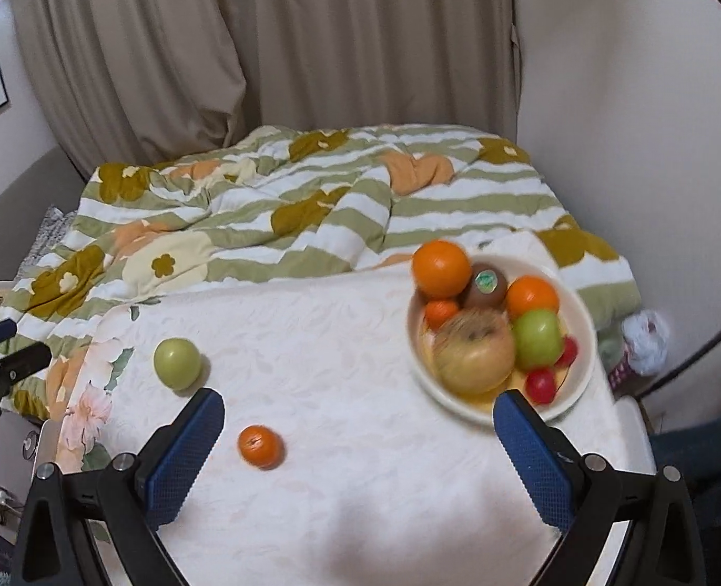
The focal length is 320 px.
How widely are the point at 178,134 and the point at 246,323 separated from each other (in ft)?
4.01

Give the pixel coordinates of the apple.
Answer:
(177,364)

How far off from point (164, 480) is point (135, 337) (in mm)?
394

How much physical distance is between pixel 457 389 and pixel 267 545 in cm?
20.8

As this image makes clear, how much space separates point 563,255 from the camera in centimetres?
50.5

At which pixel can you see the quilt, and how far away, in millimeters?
[303, 205], 768 millimeters

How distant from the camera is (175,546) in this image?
0.19 meters

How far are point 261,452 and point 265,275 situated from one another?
0.47m

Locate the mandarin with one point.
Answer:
(261,446)

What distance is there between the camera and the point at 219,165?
1.00 meters

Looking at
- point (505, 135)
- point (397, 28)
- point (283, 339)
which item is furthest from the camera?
point (505, 135)

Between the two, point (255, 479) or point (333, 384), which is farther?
point (333, 384)

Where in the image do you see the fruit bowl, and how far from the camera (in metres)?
(582, 321), 0.275 metres

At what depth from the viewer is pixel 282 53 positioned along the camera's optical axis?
0.99m

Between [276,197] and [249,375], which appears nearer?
[249,375]

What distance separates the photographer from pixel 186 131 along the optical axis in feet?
3.63

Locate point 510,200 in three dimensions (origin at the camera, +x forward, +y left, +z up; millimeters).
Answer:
(756, -394, 245)

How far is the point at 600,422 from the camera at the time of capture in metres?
0.22

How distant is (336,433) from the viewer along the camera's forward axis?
26.5cm

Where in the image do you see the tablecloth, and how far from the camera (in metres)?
[334,342], 0.329 metres

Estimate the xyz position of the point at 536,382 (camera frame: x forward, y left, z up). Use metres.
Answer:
(0.245, -0.154, -0.077)

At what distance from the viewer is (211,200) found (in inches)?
34.74
